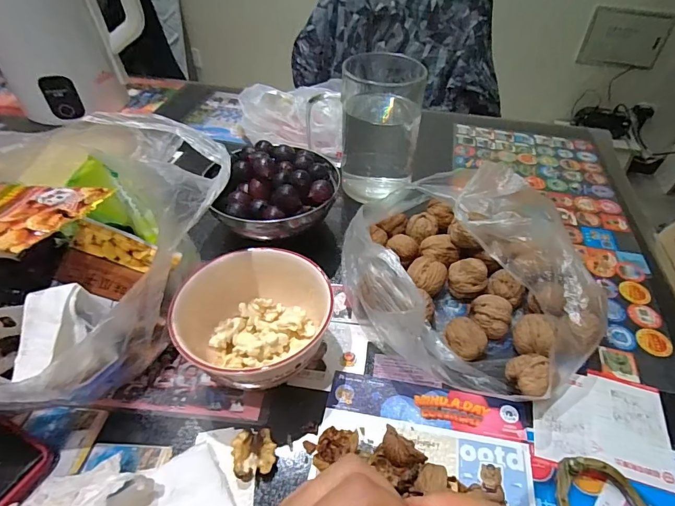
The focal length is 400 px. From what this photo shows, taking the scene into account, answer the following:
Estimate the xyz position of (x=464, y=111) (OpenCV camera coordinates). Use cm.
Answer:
(36.4, -40.1, 111.0)

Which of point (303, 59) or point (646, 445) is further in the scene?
point (303, 59)

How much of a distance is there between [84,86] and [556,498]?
0.716m

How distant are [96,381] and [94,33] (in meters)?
0.521

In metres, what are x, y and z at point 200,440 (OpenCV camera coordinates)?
(-0.095, 0.133, 0.296)

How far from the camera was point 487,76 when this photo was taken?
1.084 meters

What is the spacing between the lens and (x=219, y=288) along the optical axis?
0.344 m

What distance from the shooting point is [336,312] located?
37.9 centimetres

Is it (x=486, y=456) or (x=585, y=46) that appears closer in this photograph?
(x=486, y=456)

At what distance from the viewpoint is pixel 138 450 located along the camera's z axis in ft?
0.963

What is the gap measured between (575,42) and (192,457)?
210.2 centimetres

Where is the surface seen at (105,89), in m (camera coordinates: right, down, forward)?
(-0.328, -0.234, 0.613)

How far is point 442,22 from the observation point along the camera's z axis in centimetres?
103.1

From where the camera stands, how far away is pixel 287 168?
0.426m

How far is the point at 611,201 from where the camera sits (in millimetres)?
502

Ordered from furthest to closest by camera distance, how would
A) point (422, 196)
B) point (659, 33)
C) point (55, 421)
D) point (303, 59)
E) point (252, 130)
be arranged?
point (659, 33) → point (303, 59) → point (252, 130) → point (422, 196) → point (55, 421)

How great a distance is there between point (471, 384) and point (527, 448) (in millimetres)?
58

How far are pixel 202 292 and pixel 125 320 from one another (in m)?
0.066

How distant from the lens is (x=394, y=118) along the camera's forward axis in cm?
46.7

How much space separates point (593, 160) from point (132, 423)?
649 millimetres

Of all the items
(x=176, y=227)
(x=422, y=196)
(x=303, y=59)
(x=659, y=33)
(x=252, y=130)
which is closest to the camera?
(x=176, y=227)

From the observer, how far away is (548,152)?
588 mm
